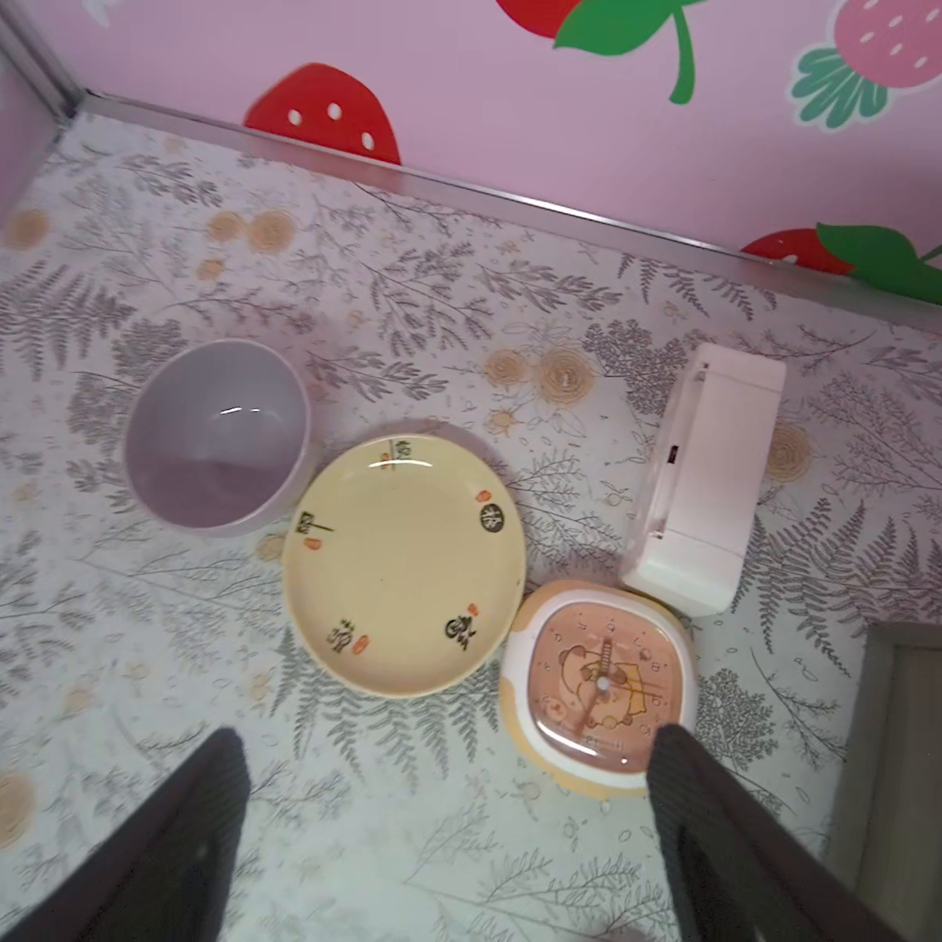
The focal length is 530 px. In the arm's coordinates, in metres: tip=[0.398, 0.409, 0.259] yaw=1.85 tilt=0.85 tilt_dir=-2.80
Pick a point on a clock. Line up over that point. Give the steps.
Clock: at (601, 685)
Going straight down, the gripper lands at: (477, 714)
Gap right in the picture ≈ 0.067 m
Gap up in the picture ≈ 0.016 m
Picture right, in the arm's axes = (cos(yaw), sin(yaw)) = (cos(1.85), sin(1.85)) = (-0.276, 0.961)
Picture up, in the arm's axes = (-sin(yaw), cos(yaw)) = (-0.961, -0.276)
Move = gap right · picture right + gap up · picture up = 0.067 · (-0.276, 0.961) + 0.016 · (-0.961, -0.276) = (-0.034, 0.060) m
Goal = tip + move = (0.398, 0.409) + (-0.034, 0.060) = (0.364, 0.469) m
Length of the move = √((-0.034)² + 0.060²) = 0.069 m
Lined up already (within 0.02 m)? 0.069 ≥ 0.02, so no
